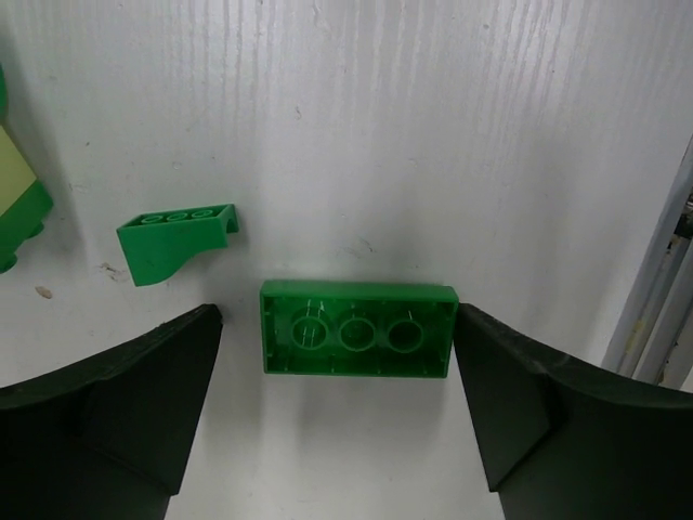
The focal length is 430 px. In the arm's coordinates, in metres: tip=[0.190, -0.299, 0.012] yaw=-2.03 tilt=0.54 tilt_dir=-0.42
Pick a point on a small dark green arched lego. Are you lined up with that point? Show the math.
Small dark green arched lego: at (173, 239)
Going straight down, the gripper lands at: (332, 312)
Gap right in the image ≈ -0.045 m
Gap up in the image ≈ 0.032 m
Image right, in the arm's axes = (cos(yaw), sin(yaw)) = (cos(-2.03), sin(-2.03)) = (-0.443, -0.896)
Image up, in the arm's axes = (-sin(yaw), cos(yaw)) = (0.896, -0.443)
Move = gap right × image right + gap up × image up = -0.045 × (-0.443, -0.896) + 0.032 × (0.896, -0.443) = (0.049, 0.026) m
Target = tip + move = (0.190, -0.299) + (0.049, 0.026) = (0.239, -0.273) m
Distance to move = √(0.049² + 0.026²) = 0.055 m
Lined up (within 0.02 m)? 0.055 ≥ 0.02, so no
